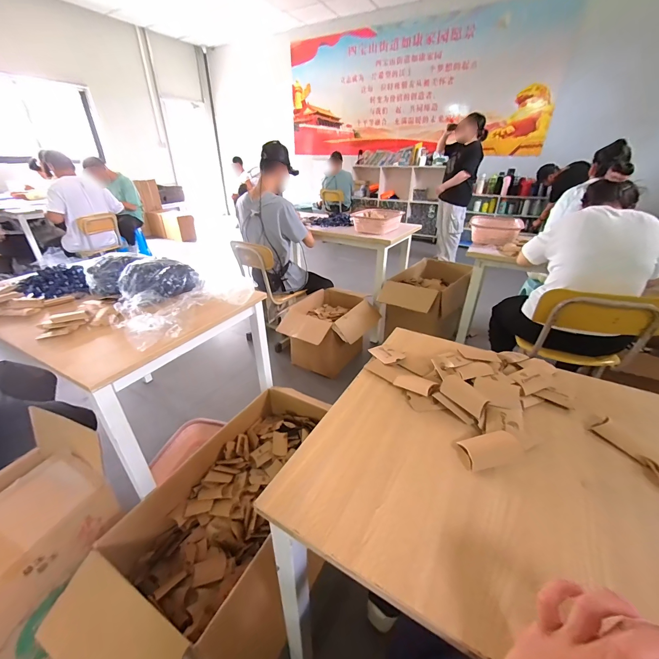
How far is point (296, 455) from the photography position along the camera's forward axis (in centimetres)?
50.7

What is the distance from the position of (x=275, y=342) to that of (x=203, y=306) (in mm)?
1293

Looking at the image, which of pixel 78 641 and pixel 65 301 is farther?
pixel 65 301

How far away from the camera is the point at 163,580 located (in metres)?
0.840

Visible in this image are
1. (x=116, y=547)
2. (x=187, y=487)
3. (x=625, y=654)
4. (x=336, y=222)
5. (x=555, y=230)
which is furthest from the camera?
(x=336, y=222)

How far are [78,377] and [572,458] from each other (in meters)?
1.120

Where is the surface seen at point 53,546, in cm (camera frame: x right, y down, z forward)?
(-68.1, 53.7, 75.1)

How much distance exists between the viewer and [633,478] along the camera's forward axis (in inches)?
18.34

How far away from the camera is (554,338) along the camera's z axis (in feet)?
4.394

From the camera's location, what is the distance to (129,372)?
0.747 meters

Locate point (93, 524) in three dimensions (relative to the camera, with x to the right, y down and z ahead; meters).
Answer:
(-0.644, 0.532, 0.831)

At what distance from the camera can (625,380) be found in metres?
1.188

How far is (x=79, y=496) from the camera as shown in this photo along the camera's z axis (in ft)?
2.641

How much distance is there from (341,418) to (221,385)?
172.1cm

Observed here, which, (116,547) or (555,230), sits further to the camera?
(555,230)

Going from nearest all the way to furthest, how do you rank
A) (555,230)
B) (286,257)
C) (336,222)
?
(555,230) → (286,257) → (336,222)

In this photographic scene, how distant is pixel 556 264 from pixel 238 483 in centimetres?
143.9

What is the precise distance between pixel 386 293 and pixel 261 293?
1.067 m

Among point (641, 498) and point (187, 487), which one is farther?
point (187, 487)

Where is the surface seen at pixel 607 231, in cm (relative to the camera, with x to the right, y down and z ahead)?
(98.2, -34.5, 107.4)

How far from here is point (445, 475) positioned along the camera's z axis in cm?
47.3

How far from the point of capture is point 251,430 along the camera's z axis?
117.5cm

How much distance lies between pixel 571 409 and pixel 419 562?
42.4 centimetres
